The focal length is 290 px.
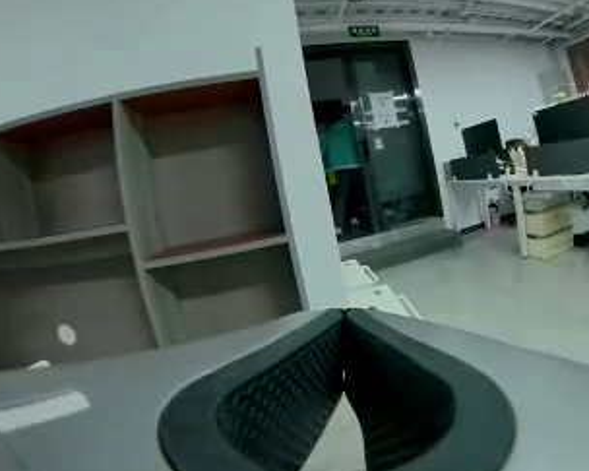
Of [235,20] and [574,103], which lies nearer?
[235,20]

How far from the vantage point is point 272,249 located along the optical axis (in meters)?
0.612

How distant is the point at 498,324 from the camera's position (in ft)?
5.060

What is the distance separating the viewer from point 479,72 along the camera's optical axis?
299.6 centimetres

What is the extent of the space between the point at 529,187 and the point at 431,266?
1.229 meters

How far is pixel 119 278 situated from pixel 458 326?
1.830 meters

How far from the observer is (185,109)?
0.537 m

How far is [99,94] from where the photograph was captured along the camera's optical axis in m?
0.536

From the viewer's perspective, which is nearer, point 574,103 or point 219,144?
point 219,144

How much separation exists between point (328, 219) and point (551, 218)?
97.28 inches

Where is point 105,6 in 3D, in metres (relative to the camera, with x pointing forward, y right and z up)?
(0.504, -0.466, 0.490)

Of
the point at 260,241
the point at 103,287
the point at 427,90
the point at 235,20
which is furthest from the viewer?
the point at 427,90

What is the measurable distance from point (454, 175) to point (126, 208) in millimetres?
3300

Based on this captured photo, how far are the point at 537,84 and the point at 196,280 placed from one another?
4961 mm

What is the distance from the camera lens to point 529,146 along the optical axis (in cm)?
177.1

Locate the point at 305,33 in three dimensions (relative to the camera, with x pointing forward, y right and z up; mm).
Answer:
(2571, 49, 2060)

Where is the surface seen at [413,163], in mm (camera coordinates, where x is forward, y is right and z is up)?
(3325, 1464, 855)

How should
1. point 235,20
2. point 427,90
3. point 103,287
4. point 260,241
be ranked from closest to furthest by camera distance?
1. point 260,241
2. point 235,20
3. point 103,287
4. point 427,90

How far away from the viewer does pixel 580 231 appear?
7.103 ft

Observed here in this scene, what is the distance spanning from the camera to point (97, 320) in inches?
24.00

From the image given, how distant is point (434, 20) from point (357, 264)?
311.6 cm

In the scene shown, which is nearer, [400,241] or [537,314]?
[537,314]

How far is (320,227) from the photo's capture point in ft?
2.003
